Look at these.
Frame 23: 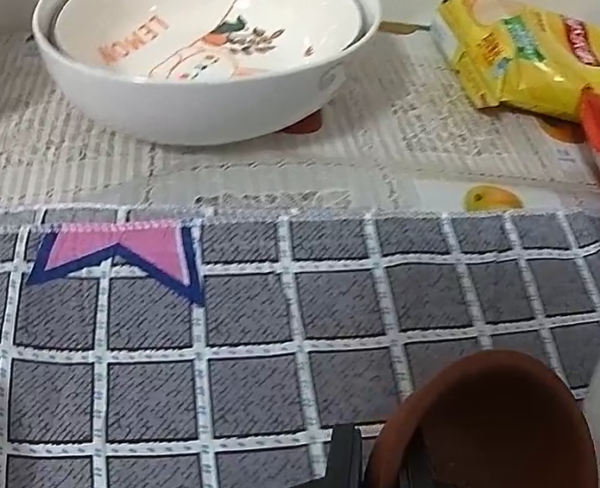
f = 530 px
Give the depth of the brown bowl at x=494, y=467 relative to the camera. 123 millimeters
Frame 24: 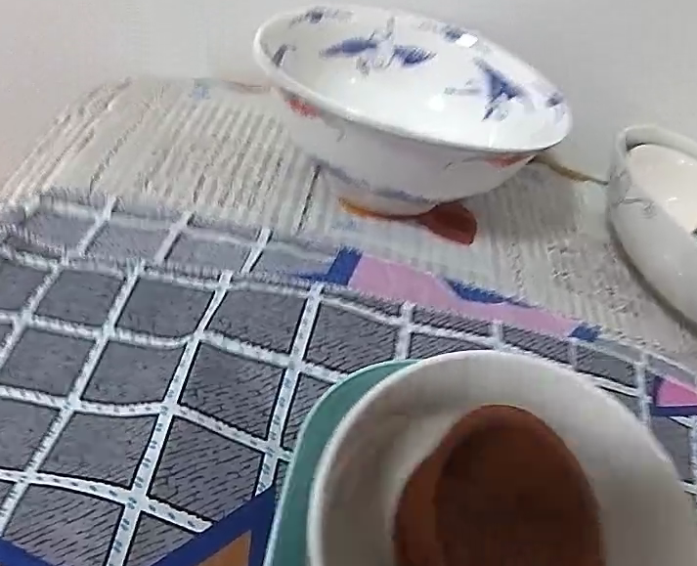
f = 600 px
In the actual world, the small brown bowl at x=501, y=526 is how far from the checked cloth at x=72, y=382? 171 millimeters
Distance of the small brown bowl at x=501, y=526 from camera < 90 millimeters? nope
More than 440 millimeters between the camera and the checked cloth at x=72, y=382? nope
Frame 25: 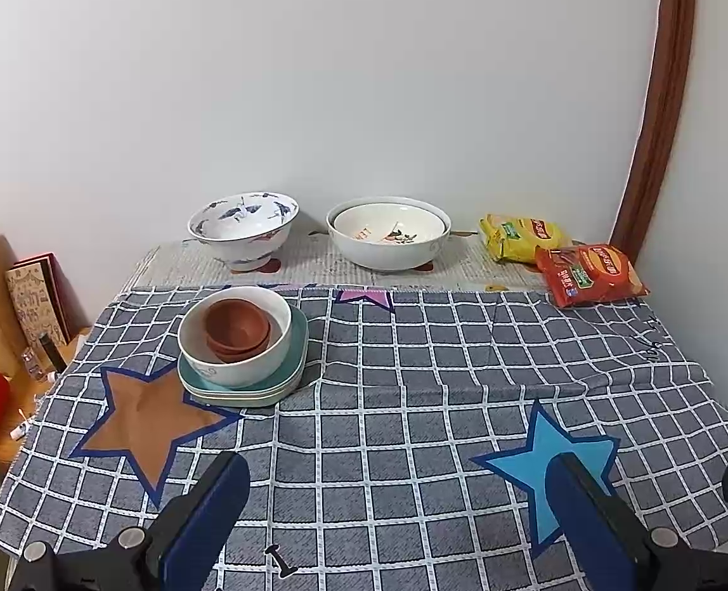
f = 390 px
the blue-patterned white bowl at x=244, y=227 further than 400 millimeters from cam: yep
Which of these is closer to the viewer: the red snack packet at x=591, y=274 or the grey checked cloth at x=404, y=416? the grey checked cloth
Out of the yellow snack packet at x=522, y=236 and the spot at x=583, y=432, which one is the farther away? the yellow snack packet at x=522, y=236
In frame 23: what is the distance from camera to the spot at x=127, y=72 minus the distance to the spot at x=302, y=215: 50 millimeters
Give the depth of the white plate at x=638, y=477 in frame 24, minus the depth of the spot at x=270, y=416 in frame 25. -199 millimeters
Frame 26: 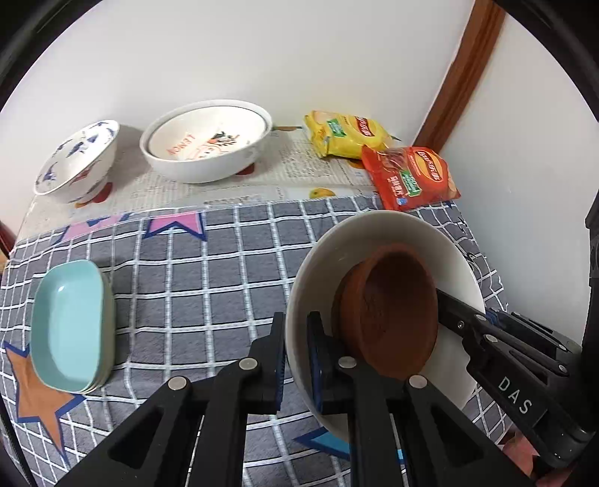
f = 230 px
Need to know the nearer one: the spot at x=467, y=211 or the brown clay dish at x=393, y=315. the brown clay dish at x=393, y=315
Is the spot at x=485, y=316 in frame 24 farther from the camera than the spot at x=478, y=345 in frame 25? nope
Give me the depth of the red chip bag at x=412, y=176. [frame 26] 304 millimeters
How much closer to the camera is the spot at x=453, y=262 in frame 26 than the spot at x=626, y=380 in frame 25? 281 millimeters
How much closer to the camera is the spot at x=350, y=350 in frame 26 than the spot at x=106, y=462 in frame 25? 219 millimeters
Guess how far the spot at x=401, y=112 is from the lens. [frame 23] 334 millimeters
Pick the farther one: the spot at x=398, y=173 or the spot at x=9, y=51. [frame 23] the spot at x=9, y=51
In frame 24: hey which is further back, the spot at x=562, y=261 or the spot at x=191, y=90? the spot at x=191, y=90
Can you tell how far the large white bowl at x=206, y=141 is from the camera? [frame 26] 334 millimeters
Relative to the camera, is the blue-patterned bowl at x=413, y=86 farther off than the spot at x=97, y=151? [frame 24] yep
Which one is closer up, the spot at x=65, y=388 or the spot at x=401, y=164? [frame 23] the spot at x=65, y=388
